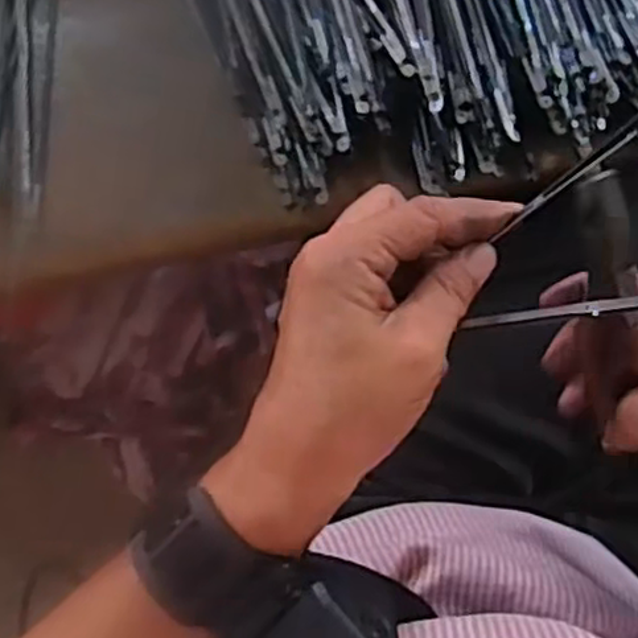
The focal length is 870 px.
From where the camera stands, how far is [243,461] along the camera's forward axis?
0.308m

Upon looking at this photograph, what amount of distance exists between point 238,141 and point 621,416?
0.256 metres

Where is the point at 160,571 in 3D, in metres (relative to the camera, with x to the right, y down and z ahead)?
(-0.052, 0.084, 0.313)

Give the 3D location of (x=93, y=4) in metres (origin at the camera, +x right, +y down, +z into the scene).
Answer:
(-0.125, -0.178, 0.495)

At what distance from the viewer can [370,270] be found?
300mm

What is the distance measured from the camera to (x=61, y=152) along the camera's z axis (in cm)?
49.2

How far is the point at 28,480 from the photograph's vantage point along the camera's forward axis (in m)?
1.113

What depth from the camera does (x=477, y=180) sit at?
44.9cm

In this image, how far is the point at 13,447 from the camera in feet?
3.651

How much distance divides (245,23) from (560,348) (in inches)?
9.32

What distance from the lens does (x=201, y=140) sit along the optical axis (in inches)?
19.14

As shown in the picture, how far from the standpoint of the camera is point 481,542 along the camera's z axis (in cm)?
40.0

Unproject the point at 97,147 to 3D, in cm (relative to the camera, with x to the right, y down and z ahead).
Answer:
(-12.0, -9.6, 49.2)

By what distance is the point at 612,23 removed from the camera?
1.384 feet
